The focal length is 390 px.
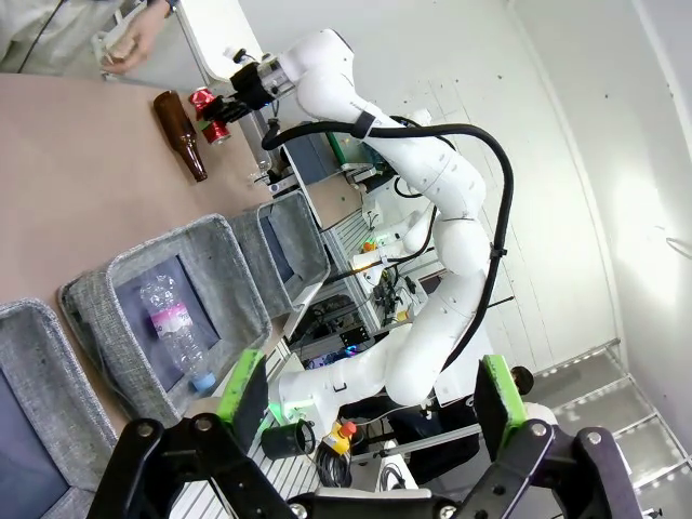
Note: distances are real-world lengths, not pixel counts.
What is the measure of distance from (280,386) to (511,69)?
152.08 inches

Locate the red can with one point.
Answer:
(220,132)

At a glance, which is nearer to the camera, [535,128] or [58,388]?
[58,388]

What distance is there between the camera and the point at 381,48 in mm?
3396

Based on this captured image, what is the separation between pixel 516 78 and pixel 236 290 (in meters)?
3.811

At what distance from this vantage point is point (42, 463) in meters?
0.275

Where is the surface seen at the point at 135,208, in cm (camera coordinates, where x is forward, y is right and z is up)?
(58.9, -37.3, 12.2)

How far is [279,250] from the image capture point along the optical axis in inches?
44.11

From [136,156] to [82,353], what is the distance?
41.6cm

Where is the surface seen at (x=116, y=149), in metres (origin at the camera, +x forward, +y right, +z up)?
(0.585, -0.426, 0.233)

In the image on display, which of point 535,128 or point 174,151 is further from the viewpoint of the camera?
point 535,128

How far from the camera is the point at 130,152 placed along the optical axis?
623mm

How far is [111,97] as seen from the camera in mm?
607

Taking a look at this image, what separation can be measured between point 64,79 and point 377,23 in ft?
11.939

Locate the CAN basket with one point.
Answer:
(316, 241)

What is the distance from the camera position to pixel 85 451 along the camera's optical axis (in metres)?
0.310

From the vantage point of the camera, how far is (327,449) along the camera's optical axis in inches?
33.21

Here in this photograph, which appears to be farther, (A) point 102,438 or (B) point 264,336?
(B) point 264,336

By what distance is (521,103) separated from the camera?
3.413m
